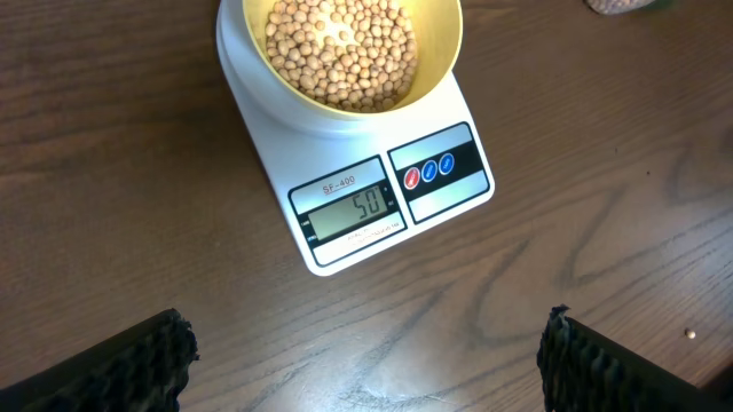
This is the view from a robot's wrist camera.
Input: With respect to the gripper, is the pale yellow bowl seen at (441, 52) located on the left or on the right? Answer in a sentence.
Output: In the photo, the pale yellow bowl is found to the right of the gripper.
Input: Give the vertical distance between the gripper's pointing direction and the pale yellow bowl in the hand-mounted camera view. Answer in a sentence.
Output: The up/down offset of the pale yellow bowl from the tool axis, in the end effector's frame, is 5.7cm up.
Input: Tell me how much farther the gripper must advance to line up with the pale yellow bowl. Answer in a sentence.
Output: The pale yellow bowl lies ahead of the gripper tips, along the gripper axis, by 16.8cm.
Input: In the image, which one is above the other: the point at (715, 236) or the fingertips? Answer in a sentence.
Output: In the image, the point at (715, 236) is above the fingertips.
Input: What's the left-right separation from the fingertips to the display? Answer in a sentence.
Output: To be in line with the display, the fingertips should slide 0.8cm to the left.
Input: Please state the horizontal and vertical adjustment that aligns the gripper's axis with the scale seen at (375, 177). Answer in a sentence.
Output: It's 0.4cm to the right and 2.2cm down in the gripper's frame.
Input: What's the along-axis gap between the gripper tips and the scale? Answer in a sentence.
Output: The fingertips would draw level with the scale after a forward move of 16.5cm.
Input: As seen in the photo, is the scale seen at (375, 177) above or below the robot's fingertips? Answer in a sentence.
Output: In the photo, the scale seen at (375, 177) is above the robot's fingertips.
